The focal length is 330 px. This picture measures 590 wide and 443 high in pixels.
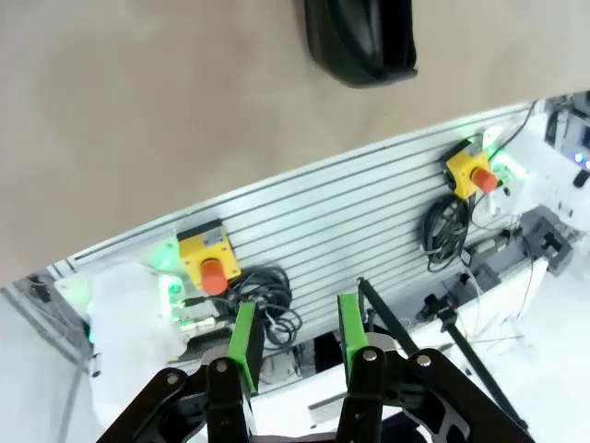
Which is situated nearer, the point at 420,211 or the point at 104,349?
the point at 104,349

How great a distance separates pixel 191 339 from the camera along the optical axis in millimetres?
619

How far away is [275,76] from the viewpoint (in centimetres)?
27.7

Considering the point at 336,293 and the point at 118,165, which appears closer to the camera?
the point at 118,165

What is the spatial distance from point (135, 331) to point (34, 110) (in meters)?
0.313

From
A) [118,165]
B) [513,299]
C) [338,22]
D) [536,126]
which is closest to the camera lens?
[338,22]

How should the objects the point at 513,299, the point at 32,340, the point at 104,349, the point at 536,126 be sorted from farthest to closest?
the point at 32,340 > the point at 513,299 > the point at 536,126 > the point at 104,349

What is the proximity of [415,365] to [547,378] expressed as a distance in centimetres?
123.2

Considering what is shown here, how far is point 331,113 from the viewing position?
316 millimetres

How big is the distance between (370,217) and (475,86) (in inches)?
12.48

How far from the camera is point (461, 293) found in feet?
2.865

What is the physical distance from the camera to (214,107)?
0.906ft

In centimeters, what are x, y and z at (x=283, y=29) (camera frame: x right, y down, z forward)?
(-1.1, -17.0, 25.3)

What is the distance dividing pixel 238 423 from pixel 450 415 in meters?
0.059

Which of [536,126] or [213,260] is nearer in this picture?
[213,260]

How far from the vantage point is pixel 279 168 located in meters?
0.334

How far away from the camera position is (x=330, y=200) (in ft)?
1.833

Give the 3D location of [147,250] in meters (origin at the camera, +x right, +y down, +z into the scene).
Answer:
(-0.232, 0.037, 0.488)

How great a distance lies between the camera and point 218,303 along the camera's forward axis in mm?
569

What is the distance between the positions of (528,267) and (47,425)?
2145 mm

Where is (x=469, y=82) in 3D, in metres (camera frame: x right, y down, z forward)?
(0.210, -0.174, 0.341)

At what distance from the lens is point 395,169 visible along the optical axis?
1.844 feet

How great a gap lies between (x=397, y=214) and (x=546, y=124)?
449 millimetres
